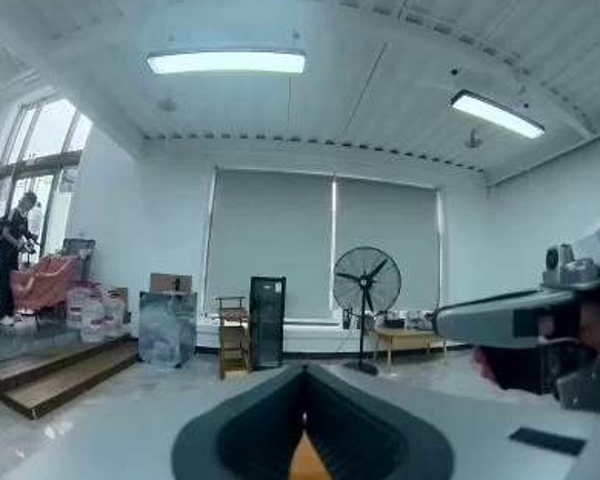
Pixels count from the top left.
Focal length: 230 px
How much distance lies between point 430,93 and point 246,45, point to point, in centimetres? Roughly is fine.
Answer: Around 180 cm.
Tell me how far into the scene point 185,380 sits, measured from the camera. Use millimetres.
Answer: Depth: 1906 mm.
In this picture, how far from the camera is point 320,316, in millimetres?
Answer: Estimated at 3129 mm.
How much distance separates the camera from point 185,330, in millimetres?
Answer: Estimated at 2391 mm.
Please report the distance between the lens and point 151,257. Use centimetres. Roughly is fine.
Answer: Somewhere near 287 cm.
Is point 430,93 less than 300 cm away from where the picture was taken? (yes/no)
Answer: yes
